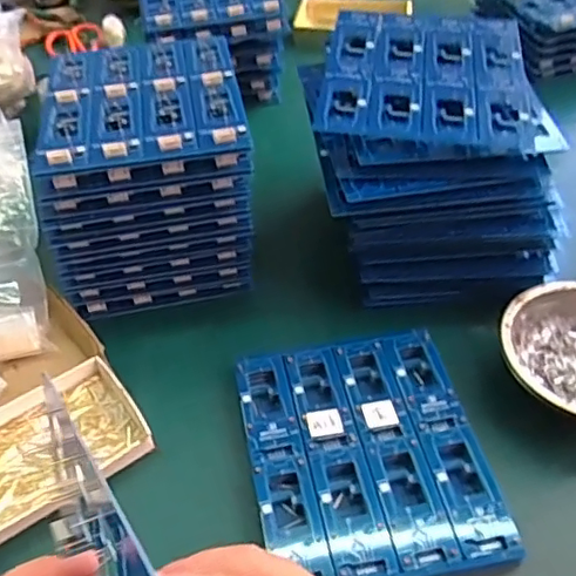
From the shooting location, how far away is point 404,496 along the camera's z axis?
0.448m

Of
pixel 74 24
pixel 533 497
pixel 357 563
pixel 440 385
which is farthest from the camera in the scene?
pixel 74 24

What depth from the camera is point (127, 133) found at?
50.0 centimetres

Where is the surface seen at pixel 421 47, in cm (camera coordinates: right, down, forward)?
(11.3, -20.6, 56.2)

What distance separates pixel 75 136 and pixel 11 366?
0.196 meters

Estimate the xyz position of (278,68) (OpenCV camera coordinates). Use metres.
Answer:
(-0.012, -0.257, 0.763)

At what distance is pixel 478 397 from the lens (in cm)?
51.4

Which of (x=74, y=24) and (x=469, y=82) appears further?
(x=74, y=24)

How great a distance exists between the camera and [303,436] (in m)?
0.477

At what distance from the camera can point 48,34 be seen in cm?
90.4

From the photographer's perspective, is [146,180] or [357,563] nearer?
[357,563]

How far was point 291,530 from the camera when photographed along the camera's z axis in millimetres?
432

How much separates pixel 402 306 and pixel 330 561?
22.9 cm

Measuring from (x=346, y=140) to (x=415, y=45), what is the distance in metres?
0.124

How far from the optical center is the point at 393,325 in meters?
0.553

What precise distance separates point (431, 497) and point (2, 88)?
0.590 meters

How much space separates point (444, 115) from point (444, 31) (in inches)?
4.87

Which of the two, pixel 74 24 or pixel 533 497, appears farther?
pixel 74 24

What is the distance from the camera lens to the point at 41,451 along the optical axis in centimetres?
48.3

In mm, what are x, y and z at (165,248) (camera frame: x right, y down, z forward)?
(-104, -34, 549)

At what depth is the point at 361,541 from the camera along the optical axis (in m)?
0.425

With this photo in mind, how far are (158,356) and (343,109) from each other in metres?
0.261

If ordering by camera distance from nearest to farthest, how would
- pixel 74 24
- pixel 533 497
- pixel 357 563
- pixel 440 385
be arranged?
pixel 357 563 → pixel 533 497 → pixel 440 385 → pixel 74 24
